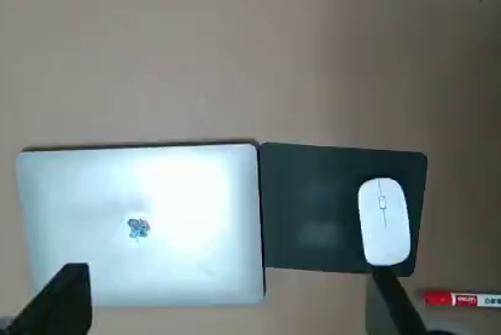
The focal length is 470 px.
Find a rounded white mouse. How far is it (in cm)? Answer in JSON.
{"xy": [384, 221], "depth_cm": 56.5}
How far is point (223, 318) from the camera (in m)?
0.621
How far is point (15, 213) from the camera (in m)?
0.609
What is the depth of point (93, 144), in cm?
59.1
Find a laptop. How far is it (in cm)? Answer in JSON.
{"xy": [143, 226], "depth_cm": 59.3}
